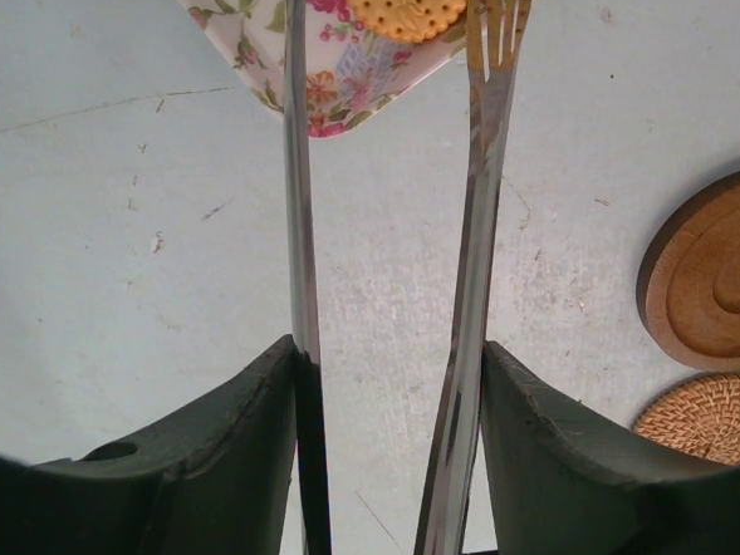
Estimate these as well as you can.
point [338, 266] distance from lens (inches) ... 10.1
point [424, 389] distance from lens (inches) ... 11.5
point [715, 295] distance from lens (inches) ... 10.2
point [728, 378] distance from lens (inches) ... 11.2
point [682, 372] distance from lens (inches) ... 11.4
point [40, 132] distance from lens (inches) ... 8.9
